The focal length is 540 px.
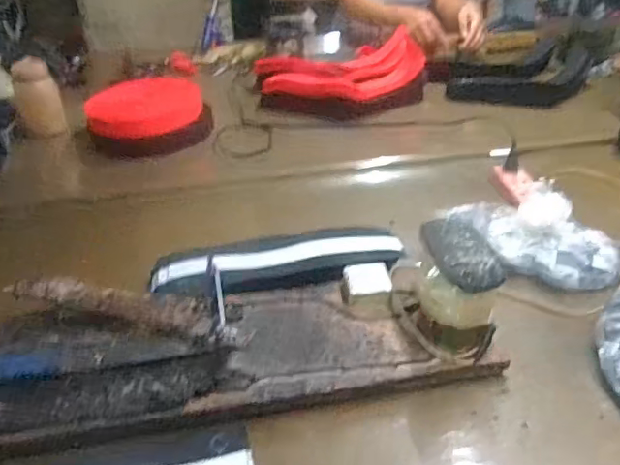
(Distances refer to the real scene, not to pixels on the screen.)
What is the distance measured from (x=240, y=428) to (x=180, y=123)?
2.487ft

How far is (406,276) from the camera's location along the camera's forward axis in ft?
2.089

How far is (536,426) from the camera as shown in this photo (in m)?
0.495

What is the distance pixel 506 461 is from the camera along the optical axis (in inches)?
18.33

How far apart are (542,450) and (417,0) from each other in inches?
59.78

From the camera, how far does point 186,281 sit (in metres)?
0.645

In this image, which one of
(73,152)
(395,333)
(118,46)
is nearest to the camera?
(395,333)

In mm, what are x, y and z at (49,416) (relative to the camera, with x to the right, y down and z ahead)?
(-229, 162, 483)

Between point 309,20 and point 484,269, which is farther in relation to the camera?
point 309,20

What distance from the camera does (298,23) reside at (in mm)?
1381

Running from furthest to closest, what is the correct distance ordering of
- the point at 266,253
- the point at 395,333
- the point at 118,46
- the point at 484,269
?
the point at 118,46 → the point at 266,253 → the point at 395,333 → the point at 484,269

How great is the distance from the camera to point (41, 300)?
57.4cm

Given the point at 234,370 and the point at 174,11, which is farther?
the point at 174,11

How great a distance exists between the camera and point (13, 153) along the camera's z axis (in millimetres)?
1033

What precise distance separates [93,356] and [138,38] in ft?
4.450

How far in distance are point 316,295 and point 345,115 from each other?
2.195ft

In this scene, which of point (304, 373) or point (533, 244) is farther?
point (533, 244)

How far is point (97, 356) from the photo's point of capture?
519 millimetres

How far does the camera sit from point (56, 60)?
147.7cm

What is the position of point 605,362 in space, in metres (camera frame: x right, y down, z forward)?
(0.291, 0.128, 0.526)

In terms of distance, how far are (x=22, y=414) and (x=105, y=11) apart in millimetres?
1431

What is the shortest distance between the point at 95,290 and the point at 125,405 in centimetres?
13.7

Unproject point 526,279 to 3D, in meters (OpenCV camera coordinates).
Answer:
(0.274, 0.059, 0.677)
